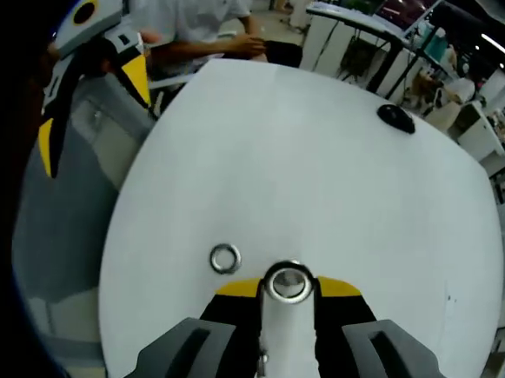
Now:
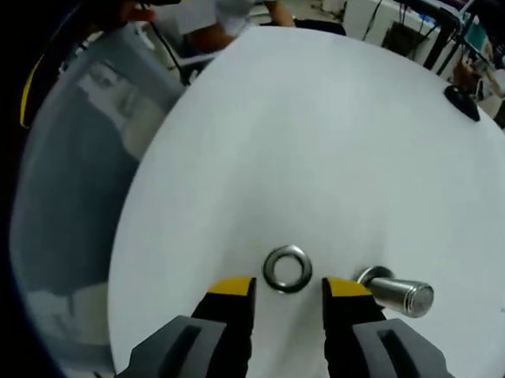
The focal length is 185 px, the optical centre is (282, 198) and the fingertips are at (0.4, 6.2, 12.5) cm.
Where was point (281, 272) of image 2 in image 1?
[220, 260]
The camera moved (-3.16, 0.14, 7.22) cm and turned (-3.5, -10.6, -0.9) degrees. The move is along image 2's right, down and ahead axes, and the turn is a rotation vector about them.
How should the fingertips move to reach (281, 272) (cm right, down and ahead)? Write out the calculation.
Same point in image 1: (220, 260)
Lens distortion: too large to triangulate
Depth: about 12.8 cm
Right of the camera: about -0.1 cm
Down from the camera: about 5.5 cm
Offset = (right, down, depth) - fingertips = (-0.1, 5.5, 12.8) - (0.4, 6.2, 12.5) = (-0.5, -0.7, 0.3) cm
Between the fingers? yes
